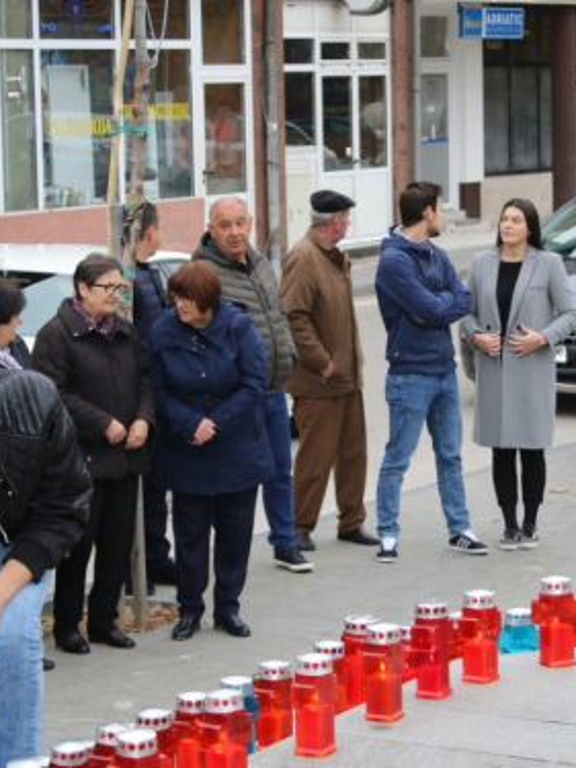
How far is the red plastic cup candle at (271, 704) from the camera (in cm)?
573.8
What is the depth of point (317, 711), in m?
5.531
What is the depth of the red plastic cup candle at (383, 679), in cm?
590.2
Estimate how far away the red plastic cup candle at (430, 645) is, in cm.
618.0
